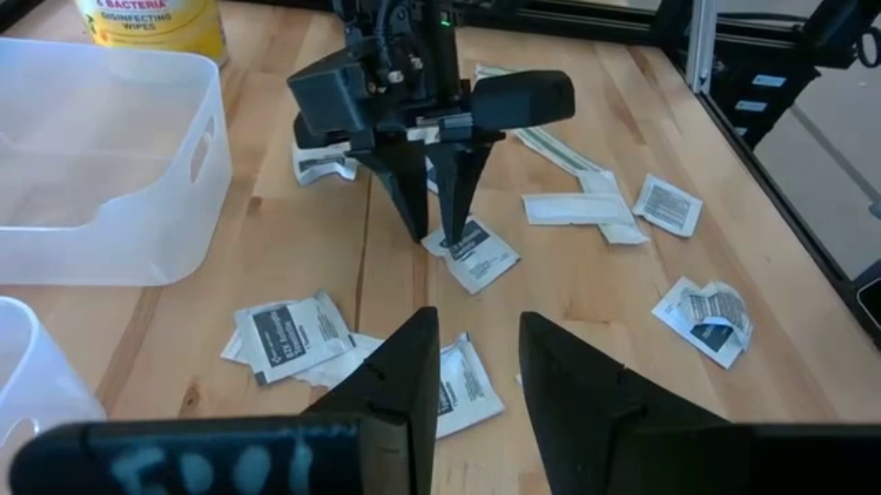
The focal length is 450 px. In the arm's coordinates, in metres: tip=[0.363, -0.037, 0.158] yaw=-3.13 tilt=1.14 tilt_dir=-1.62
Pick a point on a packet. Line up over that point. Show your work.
Packet: pixel (475, 257)
Going straight down, the gripper lands: below the image
Error right in the image ~ 0.029 m
Error up in the image ~ 0.159 m
Image right, in the arm's axes = (cos(yaw), sin(yaw)) = (cos(-3.13), sin(-3.13)) = (-1.000, -0.012)
Image up, in the arm's axes = (-sin(yaw), cos(yaw)) = (0.012, -1.000)
Move = error right * image right + error up * image up = 0.029 * (-1.000, -0.012) + 0.159 * (0.012, -1.000) = (-0.027, -0.159) m
Target = tip + move = (0.363, -0.037) + (-0.027, -0.159) = (0.336, -0.196) m
Length of the move = sqrt((-0.027)**2 + (-0.159)**2) = 0.161 m
Already lined up (within 0.02 m)? 0.161 >= 0.02, so no
